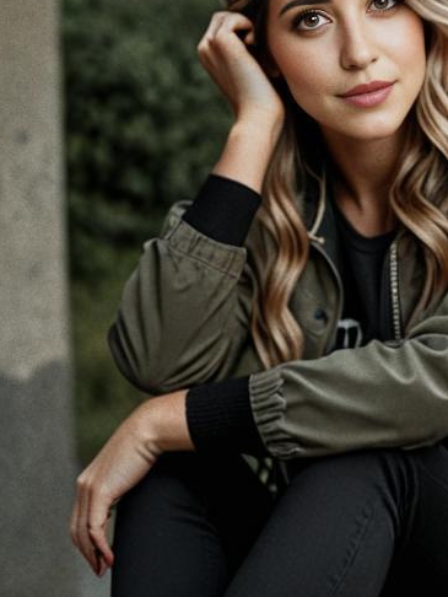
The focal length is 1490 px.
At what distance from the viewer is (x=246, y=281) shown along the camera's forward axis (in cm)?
278

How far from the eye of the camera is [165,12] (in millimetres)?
7635

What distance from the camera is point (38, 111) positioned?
4.12 m

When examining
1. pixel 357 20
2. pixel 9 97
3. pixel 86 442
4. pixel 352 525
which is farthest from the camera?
pixel 86 442

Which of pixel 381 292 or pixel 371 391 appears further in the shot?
pixel 381 292

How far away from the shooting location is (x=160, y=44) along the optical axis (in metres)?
7.38

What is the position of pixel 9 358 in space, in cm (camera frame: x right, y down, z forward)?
(-58, 16, 406)

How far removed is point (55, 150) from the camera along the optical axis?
13.7 ft

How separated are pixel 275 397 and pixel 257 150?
0.57 metres

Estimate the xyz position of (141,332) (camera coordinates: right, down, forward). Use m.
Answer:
(-0.15, 0.06, 2.69)

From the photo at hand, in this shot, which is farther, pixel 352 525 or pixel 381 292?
pixel 381 292

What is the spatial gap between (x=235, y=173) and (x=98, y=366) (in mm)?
4493

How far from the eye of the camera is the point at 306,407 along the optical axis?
7.53 feet

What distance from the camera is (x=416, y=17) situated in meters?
2.67

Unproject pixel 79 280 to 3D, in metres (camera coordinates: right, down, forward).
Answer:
(-0.69, -0.08, 7.16)

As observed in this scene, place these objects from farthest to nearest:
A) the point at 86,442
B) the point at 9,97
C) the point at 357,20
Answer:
1. the point at 86,442
2. the point at 9,97
3. the point at 357,20

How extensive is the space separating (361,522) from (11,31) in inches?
89.6

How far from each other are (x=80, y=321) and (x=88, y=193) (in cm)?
61

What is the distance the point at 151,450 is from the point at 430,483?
1.61ft

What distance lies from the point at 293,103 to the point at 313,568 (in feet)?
3.57

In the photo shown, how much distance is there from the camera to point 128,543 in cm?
246

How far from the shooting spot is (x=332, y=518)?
2.19m

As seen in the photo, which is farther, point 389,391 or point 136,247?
point 136,247
